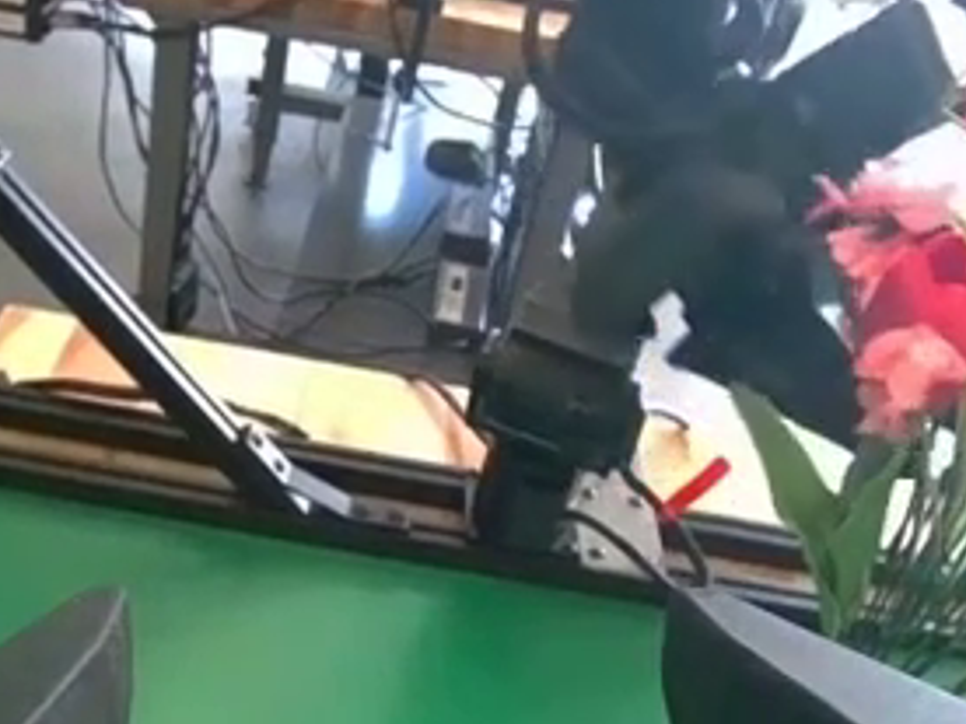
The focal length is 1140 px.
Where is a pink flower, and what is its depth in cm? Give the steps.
Location: (911, 372)
Endpoints: (865, 415), (939, 340)
Span in pixels = √((939 - 865)² + (415 - 340)²) = 105 px
Real span ≈ 2.8 cm
Depth = focal length · real span / span in pixels = 1140 · 2.8 / 105 = 30.4 cm
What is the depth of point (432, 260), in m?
2.347
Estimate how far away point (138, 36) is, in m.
1.599
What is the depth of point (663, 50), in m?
0.380
